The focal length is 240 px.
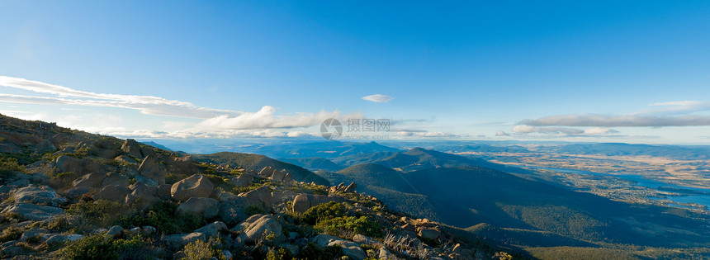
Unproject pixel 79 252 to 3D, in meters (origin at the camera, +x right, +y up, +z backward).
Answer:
(-8.16, -3.65, -7.07)

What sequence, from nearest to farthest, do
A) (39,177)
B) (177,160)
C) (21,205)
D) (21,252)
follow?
(21,252), (21,205), (39,177), (177,160)

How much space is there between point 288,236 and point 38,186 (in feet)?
48.6

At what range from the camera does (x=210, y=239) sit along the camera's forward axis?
925cm

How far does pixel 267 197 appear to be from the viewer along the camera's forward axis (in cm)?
1847

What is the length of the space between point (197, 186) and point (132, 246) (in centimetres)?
771

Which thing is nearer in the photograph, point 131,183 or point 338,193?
point 131,183

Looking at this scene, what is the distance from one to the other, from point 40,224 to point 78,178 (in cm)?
877

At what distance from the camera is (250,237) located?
1074cm

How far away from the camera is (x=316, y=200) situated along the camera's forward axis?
21.1 metres

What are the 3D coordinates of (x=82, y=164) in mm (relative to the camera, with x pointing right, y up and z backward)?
(-19684, -2509, -17250)

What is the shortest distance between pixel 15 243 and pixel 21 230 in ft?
3.59

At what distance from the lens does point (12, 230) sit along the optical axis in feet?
27.2

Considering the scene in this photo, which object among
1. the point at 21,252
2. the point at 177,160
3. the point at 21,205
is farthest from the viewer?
the point at 177,160

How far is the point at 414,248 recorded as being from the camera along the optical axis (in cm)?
1445

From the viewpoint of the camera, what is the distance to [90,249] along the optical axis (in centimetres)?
713

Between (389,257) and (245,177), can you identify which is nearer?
(389,257)

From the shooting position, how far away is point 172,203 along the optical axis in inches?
539

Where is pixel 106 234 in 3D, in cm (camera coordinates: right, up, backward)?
(-861, -363, -825)

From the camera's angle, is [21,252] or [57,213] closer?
[21,252]

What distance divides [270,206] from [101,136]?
4765cm

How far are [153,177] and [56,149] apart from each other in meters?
15.2

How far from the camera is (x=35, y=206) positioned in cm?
1047
